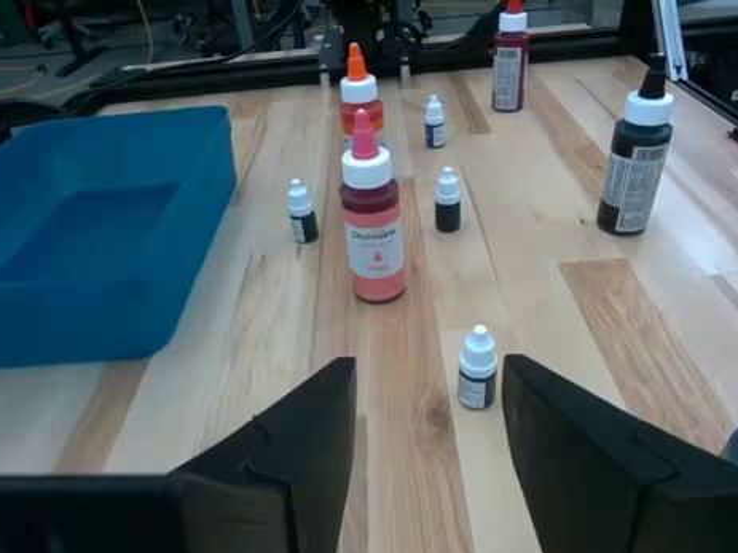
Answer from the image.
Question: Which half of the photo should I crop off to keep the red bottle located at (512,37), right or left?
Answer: Left

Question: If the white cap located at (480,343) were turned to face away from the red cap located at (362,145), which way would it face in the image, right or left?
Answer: Right

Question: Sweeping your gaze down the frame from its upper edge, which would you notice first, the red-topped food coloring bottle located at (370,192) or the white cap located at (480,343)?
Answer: The red-topped food coloring bottle

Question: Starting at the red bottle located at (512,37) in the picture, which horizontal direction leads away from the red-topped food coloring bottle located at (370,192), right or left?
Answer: Right

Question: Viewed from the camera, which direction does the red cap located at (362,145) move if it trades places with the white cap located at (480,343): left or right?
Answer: Right

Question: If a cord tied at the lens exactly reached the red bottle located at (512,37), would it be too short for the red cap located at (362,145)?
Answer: No

